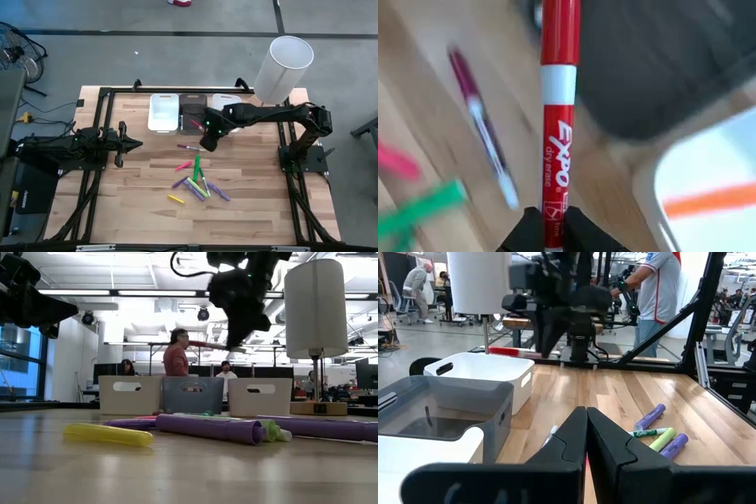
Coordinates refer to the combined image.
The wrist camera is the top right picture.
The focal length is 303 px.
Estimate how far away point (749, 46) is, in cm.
22.7
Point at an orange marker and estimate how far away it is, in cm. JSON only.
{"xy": [716, 199], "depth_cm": 22.5}
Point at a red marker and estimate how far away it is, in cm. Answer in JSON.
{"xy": [558, 139], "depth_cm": 8.7}
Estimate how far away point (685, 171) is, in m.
0.228
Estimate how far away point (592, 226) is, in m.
0.088
